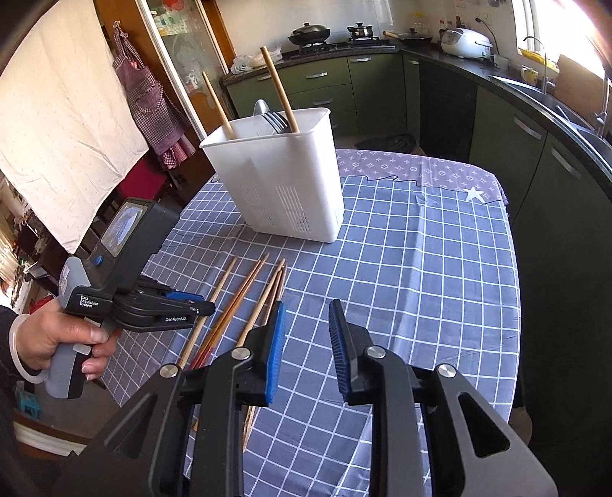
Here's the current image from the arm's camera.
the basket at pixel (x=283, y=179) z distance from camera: 230 mm
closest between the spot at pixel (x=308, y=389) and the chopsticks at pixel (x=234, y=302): the spot at pixel (x=308, y=389)
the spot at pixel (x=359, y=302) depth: 245 mm
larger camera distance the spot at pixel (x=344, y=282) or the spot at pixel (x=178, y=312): the spot at pixel (x=344, y=282)
